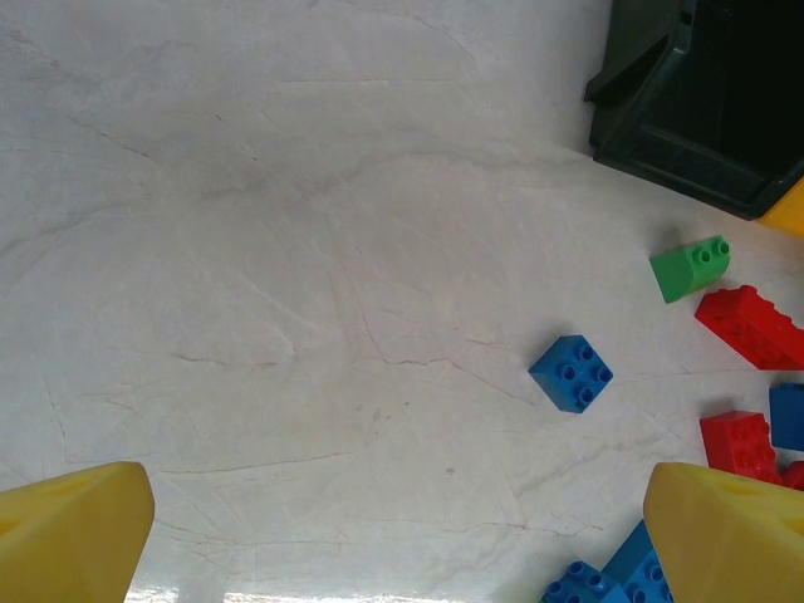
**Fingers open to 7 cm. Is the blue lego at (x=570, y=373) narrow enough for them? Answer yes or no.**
Yes.

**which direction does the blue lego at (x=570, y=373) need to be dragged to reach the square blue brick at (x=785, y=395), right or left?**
Right.

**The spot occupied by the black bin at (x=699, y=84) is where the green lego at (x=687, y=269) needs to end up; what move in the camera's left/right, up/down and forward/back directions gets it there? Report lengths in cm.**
Right by 4.0 cm, then up by 13.4 cm, then forward by 5.3 cm.

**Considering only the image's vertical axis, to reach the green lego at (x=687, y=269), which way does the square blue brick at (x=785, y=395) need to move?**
Up.

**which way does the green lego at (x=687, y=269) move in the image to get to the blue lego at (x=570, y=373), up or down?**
Down.

